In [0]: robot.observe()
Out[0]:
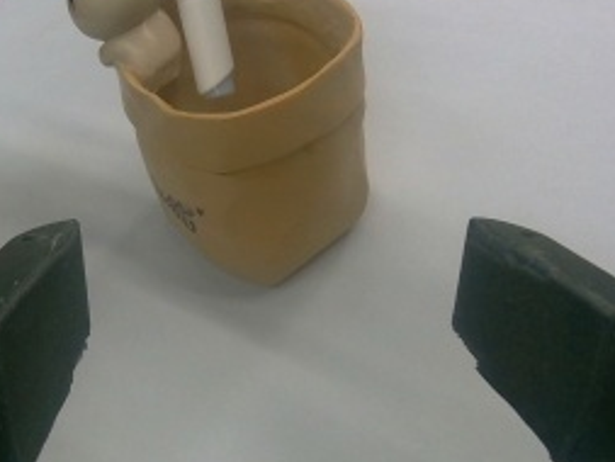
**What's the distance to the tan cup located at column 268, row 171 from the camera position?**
About 146 mm.

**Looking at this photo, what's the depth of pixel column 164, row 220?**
About 215 mm.

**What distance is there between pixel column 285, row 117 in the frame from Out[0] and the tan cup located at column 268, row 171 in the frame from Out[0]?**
About 17 mm.

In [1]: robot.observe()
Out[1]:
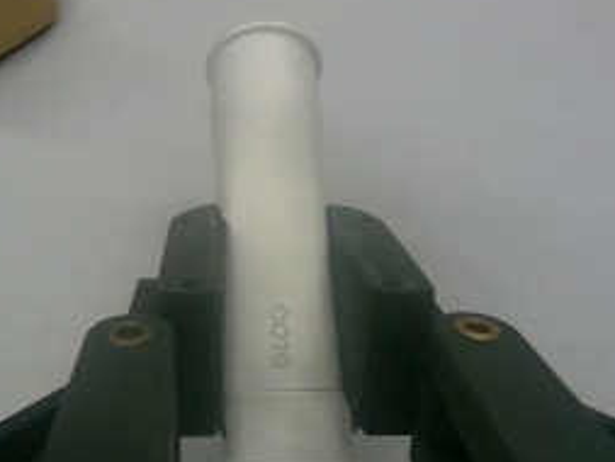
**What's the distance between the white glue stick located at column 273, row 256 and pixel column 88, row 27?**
About 170 mm.

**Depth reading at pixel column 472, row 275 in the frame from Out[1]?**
About 146 mm.

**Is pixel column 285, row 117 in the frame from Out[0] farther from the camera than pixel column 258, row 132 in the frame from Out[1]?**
Yes.

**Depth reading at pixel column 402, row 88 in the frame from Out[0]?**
About 253 mm.

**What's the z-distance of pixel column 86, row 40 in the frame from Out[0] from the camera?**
About 318 mm.

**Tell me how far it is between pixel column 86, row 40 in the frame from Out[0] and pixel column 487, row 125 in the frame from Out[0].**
About 240 mm.

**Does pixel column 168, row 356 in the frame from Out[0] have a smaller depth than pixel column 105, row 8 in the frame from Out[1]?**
Yes.

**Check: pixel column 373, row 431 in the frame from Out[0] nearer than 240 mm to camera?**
Yes.

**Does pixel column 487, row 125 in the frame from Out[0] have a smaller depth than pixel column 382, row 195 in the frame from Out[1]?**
No.

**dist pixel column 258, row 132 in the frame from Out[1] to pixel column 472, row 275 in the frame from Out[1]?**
About 81 mm.

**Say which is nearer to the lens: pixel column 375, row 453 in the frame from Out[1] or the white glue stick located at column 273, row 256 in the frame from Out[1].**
The white glue stick located at column 273, row 256 in the frame from Out[1].

